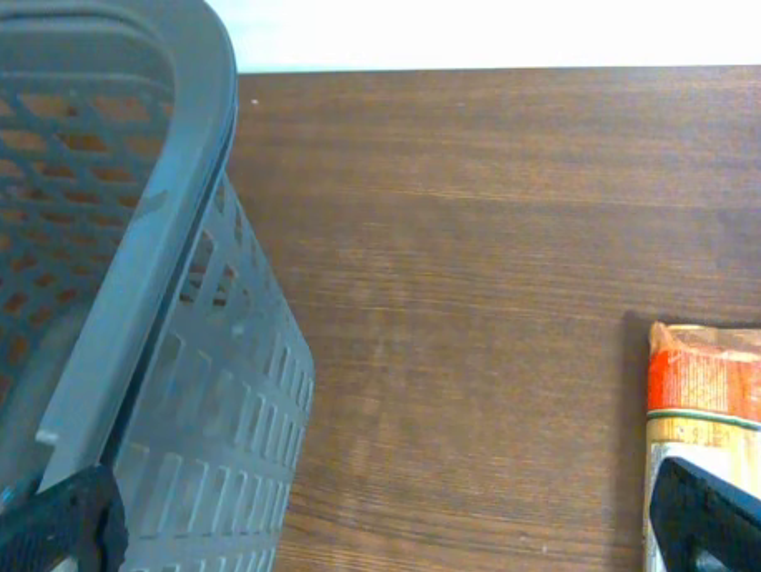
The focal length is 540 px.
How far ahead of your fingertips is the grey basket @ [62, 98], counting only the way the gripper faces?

about 183mm

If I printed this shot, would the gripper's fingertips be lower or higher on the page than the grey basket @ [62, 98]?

lower

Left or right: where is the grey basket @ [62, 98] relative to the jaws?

left

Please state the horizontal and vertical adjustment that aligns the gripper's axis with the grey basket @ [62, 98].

left 146mm; up 48mm

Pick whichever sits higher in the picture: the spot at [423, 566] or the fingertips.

the fingertips

